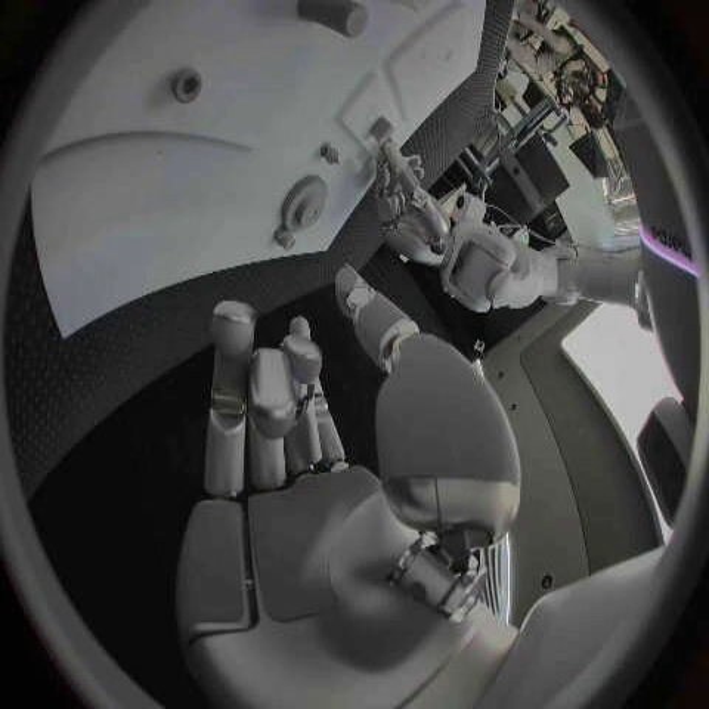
> What's the distance to the spot at (271, 206) from the camera position?
~17 cm
> distance from camera to the spot at (209, 195)?
~11 cm
> Which is the far one, the spot at (256, 290) or the spot at (389, 144)?
The spot at (256, 290)
> depth check: the spot at (269, 285) vs the spot at (195, 188), which is farther
The spot at (269, 285)
> What's the range from the camera to the spot at (325, 235)?
~32 cm
